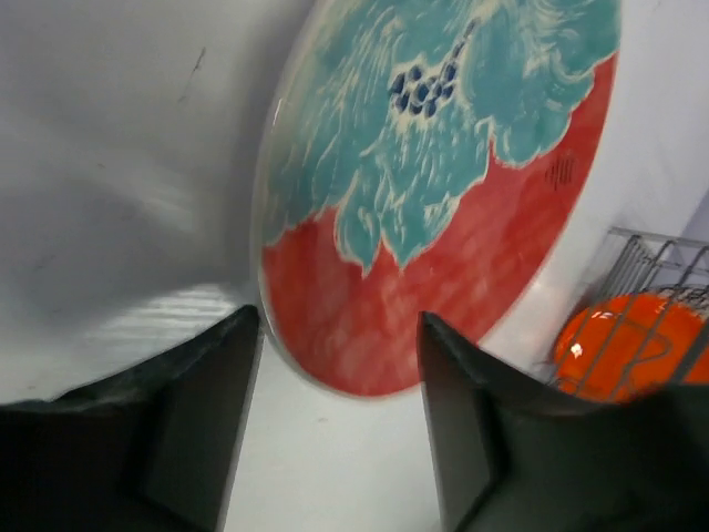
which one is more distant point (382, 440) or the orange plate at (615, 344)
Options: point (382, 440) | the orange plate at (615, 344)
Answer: the orange plate at (615, 344)
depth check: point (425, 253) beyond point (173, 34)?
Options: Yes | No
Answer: Yes
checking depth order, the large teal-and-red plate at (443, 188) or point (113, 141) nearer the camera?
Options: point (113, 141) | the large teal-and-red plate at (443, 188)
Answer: point (113, 141)
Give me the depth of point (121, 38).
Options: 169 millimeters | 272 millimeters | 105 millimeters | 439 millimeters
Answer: 105 millimeters
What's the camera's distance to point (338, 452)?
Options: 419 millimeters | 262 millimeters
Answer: 262 millimeters
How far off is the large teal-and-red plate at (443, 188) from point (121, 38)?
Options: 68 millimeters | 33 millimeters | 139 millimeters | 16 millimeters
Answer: 139 millimeters
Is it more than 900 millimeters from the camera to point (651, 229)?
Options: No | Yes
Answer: No
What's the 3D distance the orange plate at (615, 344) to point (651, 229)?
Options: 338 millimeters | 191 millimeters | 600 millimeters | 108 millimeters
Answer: 191 millimeters
